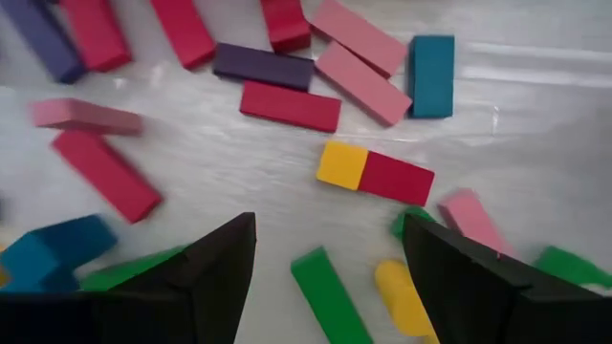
the pink block located at x=381, y=99 width (real):
24 millimeters.
the small yellow block located at x=345, y=157 width, estimated:
30 millimeters.
distance camera to the green block located at x=313, y=271:
243 millimeters.
true width of the red block located at x=279, y=104:
24 millimeters.
distance from the small yellow block located at x=345, y=157 to the pink block located at x=381, y=99:
53 millimeters.
camera range to the red block located at x=279, y=104:
236 millimeters.
the red block located at x=279, y=104–the green block located at x=313, y=271 distance:
131 millimeters.
